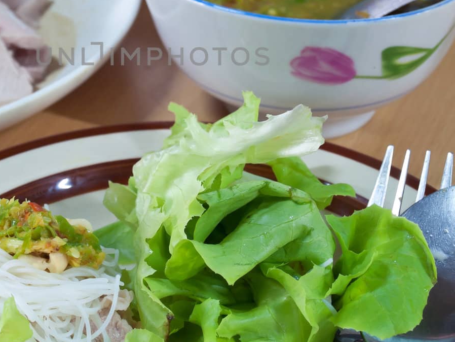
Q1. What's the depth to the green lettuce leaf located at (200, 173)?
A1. 475 millimeters.

